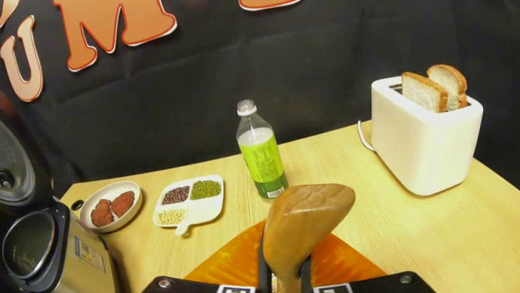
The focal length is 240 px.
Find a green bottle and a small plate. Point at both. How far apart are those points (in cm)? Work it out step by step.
Green bottle: at (261, 153), depth: about 36.5 cm
Small plate: at (110, 207), depth: about 44.7 cm
Gap across the image: about 45.1 cm
Depth gap = 44.7 - 36.5 = 8.2 cm
Total distance = sqrt(gap across the image^2 + depth gap^2) = sqrt(45.1^2 + 8.2^2) = 45.8 cm
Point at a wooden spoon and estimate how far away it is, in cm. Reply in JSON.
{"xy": [302, 222], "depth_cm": 8.3}
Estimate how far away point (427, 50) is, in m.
0.592
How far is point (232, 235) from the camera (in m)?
0.346
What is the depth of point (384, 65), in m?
0.603
